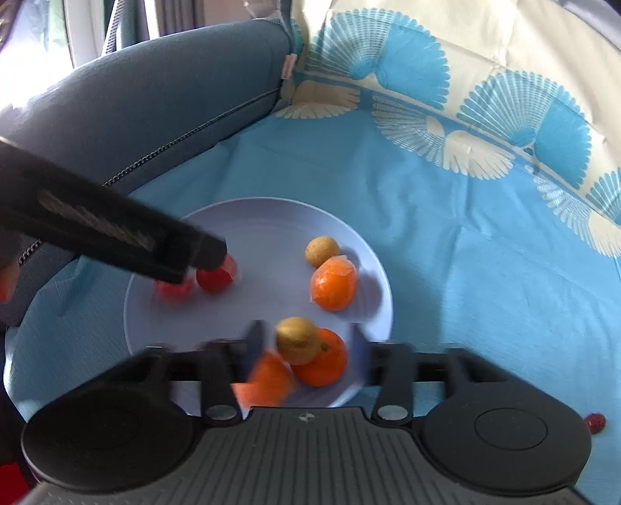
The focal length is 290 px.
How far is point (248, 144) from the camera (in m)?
0.37
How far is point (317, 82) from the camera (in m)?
0.47
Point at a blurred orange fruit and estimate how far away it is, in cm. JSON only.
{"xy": [268, 381], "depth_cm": 15.5}
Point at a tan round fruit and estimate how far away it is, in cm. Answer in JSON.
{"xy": [321, 251], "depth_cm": 23.3}
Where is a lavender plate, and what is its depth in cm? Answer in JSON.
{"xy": [280, 222], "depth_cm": 25.9}
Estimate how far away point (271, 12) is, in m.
0.46
